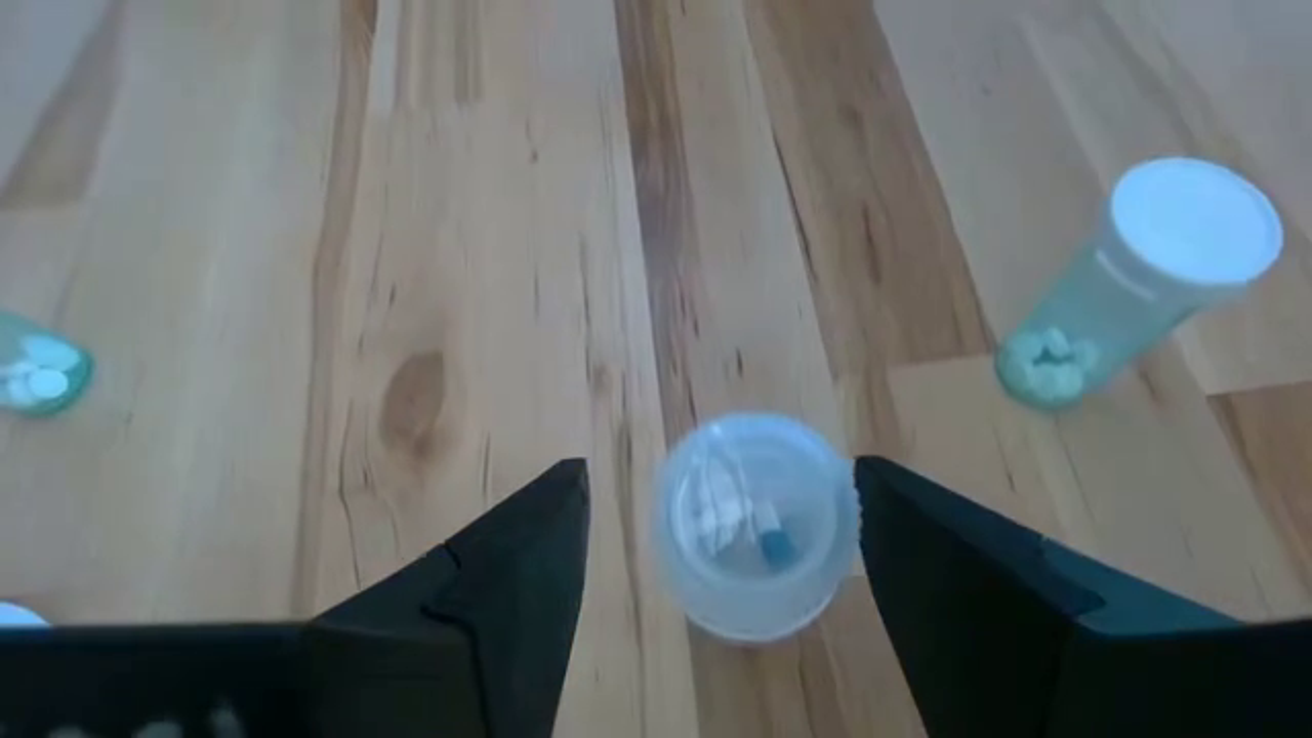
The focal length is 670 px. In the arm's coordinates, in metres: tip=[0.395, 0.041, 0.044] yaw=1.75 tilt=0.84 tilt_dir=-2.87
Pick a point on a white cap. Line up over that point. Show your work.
White cap: pixel (1196, 222)
Going straight down, the gripper lands at: (738, 545)
Gap right in the image ≈ 0.078 m
Gap up in the image ≈ 0.040 m
Image right, in the arm's axes = (cos(yaw), sin(yaw)) = (cos(1.75), sin(1.75)) = (-0.178, 0.984)
Image up, in the arm's axes = (-sin(yaw), cos(yaw)) = (-0.984, -0.178)
Move = gap right × image right + gap up × image up = 0.078 × (-0.178, 0.984) + 0.040 × (-0.984, -0.178) = (-0.053, 0.070) m
Goal = tip + move = (0.395, 0.041) + (-0.053, 0.070) = (0.342, 0.111) m
Distance to move = √((-0.053)² + 0.070²) = 0.088 m
Lined up already (within 0.02 m)? 0.088 ≥ 0.02, so no
